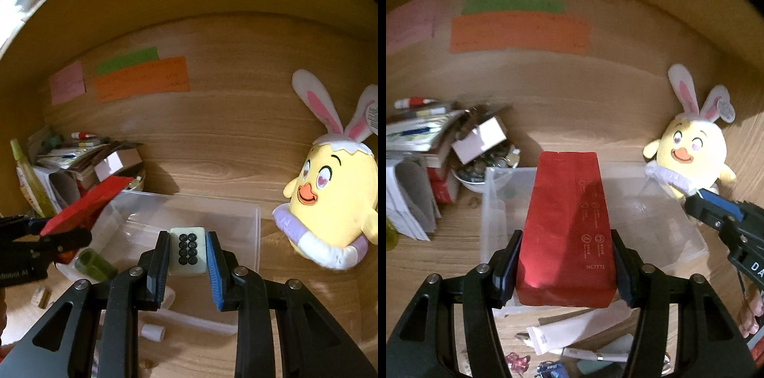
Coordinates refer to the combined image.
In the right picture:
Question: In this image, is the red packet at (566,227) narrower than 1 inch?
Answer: No.

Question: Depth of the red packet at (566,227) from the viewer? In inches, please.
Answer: The depth is 4.2 inches.

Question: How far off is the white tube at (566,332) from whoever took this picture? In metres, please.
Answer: 0.139 metres from the camera.

